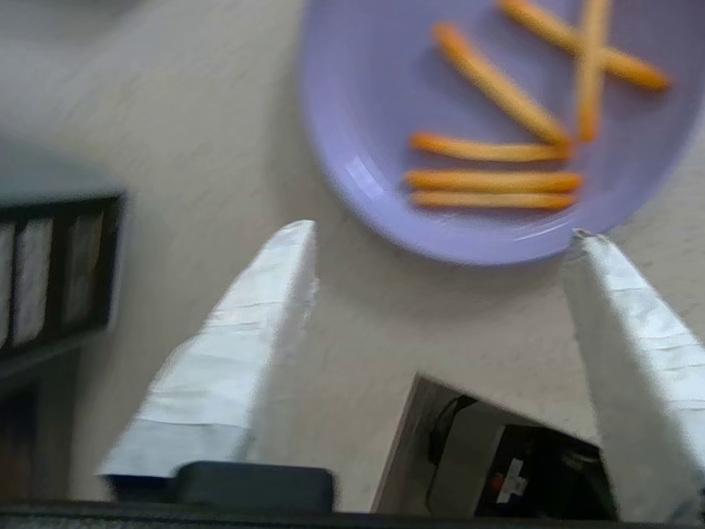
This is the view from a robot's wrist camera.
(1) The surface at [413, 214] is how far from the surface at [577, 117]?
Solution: 9.8 cm
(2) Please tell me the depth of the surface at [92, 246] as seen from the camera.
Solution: 31.7 cm
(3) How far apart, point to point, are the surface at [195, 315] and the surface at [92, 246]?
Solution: 7.6 cm
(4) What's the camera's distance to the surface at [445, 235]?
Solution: 26.2 cm
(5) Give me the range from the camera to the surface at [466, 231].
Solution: 26.1 cm
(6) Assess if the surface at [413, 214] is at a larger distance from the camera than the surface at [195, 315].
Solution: no
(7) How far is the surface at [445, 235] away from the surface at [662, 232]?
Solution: 11.2 cm
